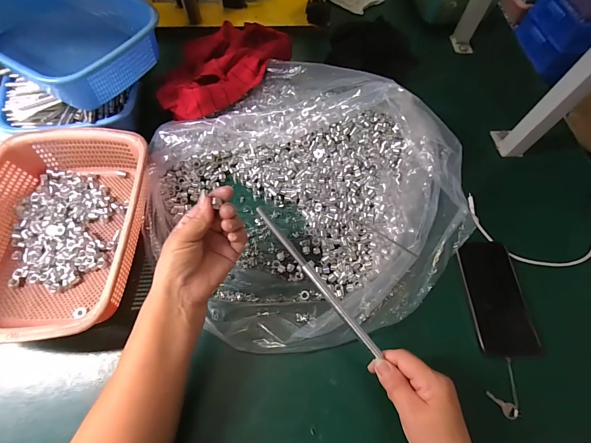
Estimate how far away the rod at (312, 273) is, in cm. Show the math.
Endpoints: (257, 208), (381, 358)
Actual size ≈ 21.7 cm
Size in pixels = sqrt((381 - 257)^2 + (358 - 208)^2) = 195 px
Focal length ≈ 310 px
Distance = focal length * actual size / size in pixels = 310 * 21.7 / 195 = 34.5 cm
